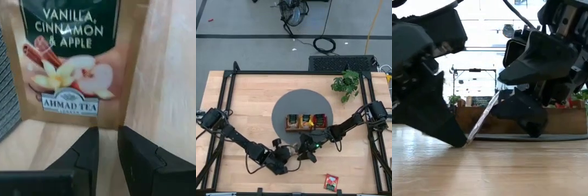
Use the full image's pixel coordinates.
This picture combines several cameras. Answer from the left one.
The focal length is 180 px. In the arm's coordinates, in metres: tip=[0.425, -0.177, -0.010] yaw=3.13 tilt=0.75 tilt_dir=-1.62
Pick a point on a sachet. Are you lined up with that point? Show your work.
Sachet: at (70, 60)
Going straight down, the gripper lands at: (106, 130)
Gap right in the image ≈ -0.020 m
Gap up in the image ≈ 0.021 m
Image right, in the arm's axes = (cos(yaw), sin(yaw)) = (cos(3.13), sin(3.13)) = (-1.000, 0.012)
Image up, in the arm's axes = (-sin(yaw), cos(yaw)) = (-0.012, -1.000)
Move = gap right * image right + gap up * image up = -0.020 * (-1.000, 0.012) + 0.021 * (-0.012, -1.000) = (0.020, -0.021) m
Target = tip + move = (0.425, -0.177) + (0.020, -0.021) = (0.445, -0.198) m
Length of the move = sqrt(0.020^2 + (-0.021)^2) = 0.029 m
Lined up (within 0.02 m)? 0.029 >= 0.02, so no
